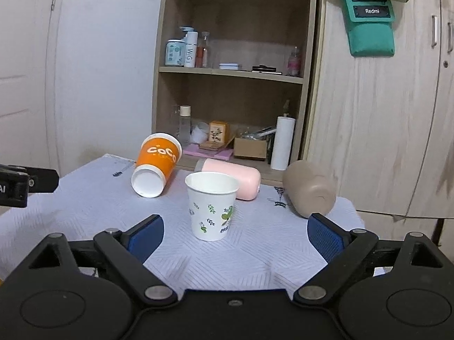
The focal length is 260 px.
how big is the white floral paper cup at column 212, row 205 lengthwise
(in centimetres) I make the white floral paper cup at column 212, row 205 about 10.0 cm.
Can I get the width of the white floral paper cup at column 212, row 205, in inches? My estimate is 2.4 in.
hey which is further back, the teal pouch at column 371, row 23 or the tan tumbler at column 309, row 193 The teal pouch.
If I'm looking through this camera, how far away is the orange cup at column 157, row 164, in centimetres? About 44.0 cm.
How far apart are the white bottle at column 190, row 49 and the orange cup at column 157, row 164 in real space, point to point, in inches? They're about 20.3 in apart.
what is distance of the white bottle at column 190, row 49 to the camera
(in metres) It's 0.797 m away.
